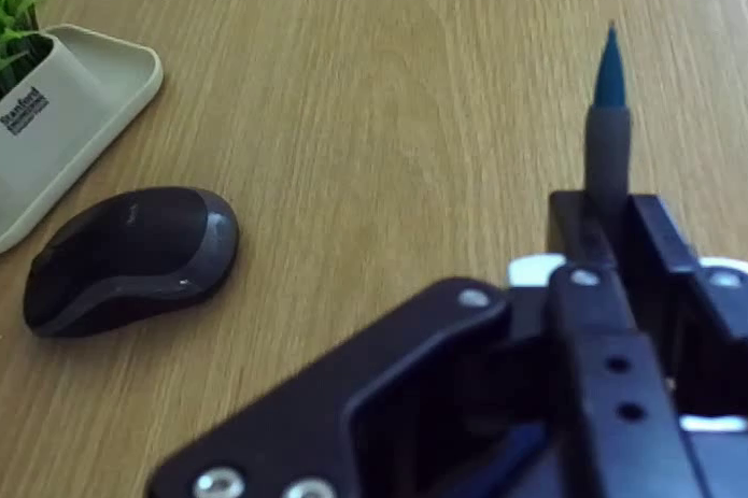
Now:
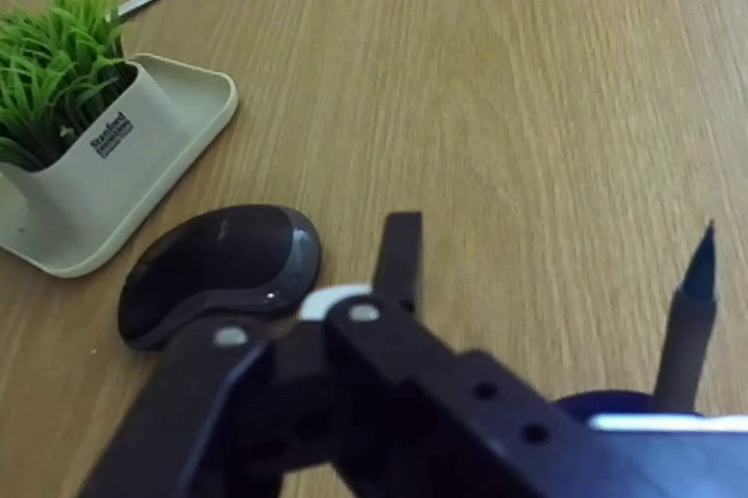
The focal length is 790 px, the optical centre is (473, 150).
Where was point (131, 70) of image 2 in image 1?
[46, 43]
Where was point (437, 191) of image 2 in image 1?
[362, 175]
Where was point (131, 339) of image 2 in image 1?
[36, 325]
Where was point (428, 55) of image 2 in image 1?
[362, 32]
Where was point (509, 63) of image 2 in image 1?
[443, 43]
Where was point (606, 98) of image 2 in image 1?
[539, 81]
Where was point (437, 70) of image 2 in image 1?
[370, 48]
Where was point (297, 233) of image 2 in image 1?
[213, 217]
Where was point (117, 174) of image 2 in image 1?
[30, 152]
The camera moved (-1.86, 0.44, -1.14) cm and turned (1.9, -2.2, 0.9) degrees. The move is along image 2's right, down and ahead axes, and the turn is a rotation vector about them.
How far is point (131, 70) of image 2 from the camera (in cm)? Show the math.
Same point in image 1: (46, 43)
Lens distortion: small
Without the rotation = (46, 43) rotated by (-1.9, 2.2, -0.9) degrees = (85, 78)
Parallax in x = 85 - 131 = -46 px
Pixels from centre = 85 - 473 = -388 px
Depth = (focal length × move right - pixels from centre × move ahead) / parallax = (790 × (-1.86) - (-388) × (-1.14)) / (-46) = (-1469.4 - 442.32) / (-46) = -1911.72 / (-46) = 41.6 cm
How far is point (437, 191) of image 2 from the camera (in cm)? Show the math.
Same point in image 1: (362, 175)
Lens distortion: small
Without the rotation = (362, 175) rotated by (-1.9, 2.2, -0.9) degrees = (393, 203)
Parallax in x = 393 - 437 = -44 px
Pixels from centre = 393 - 473 = -80 px
Depth = (focal length × move right - pixels from centre × move ahead) / parallax = (790 × (-1.86) - (-80) × (-1.14)) / (-44) = (-1469.4 - 91.2) / (-44) = -1560.6 / (-44) = 35.5 cm
